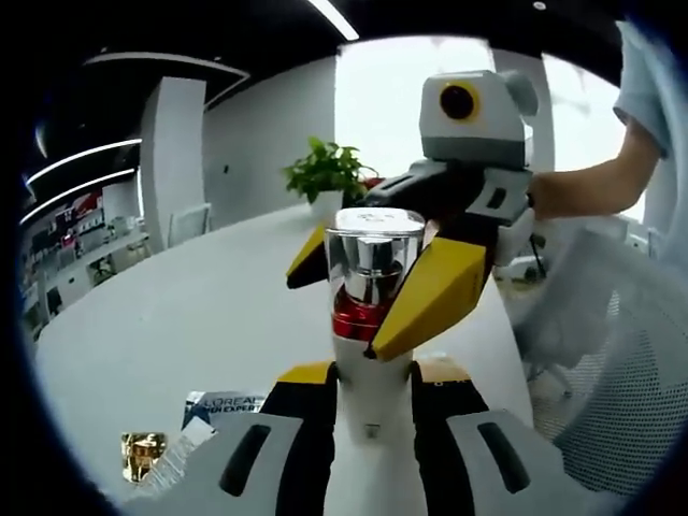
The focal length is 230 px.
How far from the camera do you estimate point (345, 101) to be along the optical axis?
76.54 inches

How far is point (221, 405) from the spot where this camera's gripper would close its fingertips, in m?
0.166

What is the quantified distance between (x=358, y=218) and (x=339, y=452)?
171mm

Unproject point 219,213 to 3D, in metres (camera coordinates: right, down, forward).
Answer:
(-2.086, -0.722, 2.666)

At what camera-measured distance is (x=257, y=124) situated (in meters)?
2.181

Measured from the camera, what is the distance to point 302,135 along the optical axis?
2.161 meters

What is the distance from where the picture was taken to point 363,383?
91mm

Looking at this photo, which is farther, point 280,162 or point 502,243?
point 280,162

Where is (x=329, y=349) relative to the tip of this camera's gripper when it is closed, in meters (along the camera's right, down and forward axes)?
(-0.042, 0.048, 0.124)

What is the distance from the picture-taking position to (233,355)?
0.227 meters

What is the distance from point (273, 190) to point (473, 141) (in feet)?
8.954

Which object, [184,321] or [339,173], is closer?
[184,321]

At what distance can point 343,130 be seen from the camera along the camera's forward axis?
81.11 inches

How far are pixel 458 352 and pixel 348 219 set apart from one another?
22.1 centimetres

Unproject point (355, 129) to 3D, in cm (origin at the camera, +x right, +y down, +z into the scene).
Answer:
(-12.6, -137.7, 203.2)

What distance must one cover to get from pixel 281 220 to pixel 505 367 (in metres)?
1.079

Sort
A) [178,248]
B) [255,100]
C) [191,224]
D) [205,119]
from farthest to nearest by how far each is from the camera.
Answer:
[205,119] > [255,100] > [191,224] > [178,248]

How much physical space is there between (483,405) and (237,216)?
321.5 cm

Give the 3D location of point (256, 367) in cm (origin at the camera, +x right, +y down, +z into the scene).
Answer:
(-12.5, 11.5, 21.5)

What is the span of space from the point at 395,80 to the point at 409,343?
2.560 meters

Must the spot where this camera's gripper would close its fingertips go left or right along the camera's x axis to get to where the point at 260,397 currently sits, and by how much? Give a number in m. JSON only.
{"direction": "left", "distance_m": 0.101}

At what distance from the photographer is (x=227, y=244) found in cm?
69.0

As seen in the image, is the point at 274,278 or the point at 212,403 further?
the point at 274,278

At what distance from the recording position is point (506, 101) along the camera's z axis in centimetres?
8.5

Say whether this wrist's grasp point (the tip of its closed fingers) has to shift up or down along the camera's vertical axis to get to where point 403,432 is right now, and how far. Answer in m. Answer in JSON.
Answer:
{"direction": "down", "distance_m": 0.088}

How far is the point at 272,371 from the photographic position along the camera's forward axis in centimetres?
21.1

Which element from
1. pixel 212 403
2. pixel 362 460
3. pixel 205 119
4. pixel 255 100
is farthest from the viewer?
pixel 205 119
